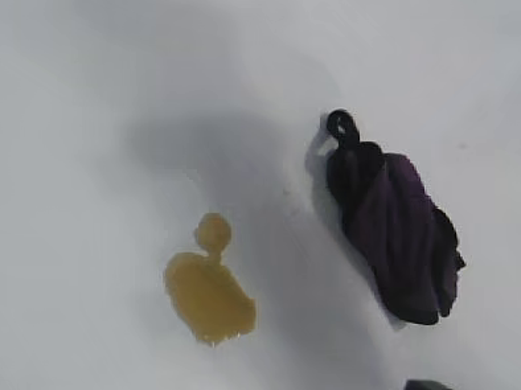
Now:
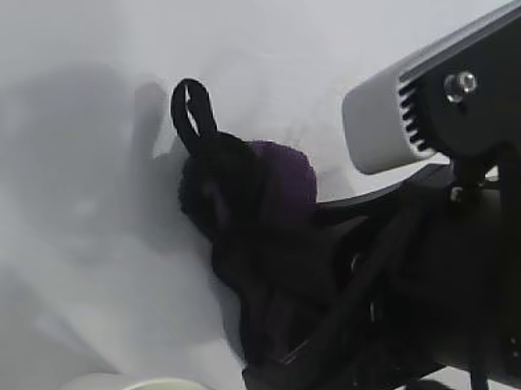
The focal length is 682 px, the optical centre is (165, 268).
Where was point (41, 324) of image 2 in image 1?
out of view
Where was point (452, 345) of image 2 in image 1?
moved
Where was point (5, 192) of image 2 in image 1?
out of view
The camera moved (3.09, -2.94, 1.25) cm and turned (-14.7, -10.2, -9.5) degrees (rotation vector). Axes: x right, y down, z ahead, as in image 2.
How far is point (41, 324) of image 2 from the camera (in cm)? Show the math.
In image 1: out of view, so can't triangulate
Depth by eye ≈ 26.9 cm
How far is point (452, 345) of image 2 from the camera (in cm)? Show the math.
In image 1: it moved, so can't triangulate
Depth by eye ≈ 18.7 cm
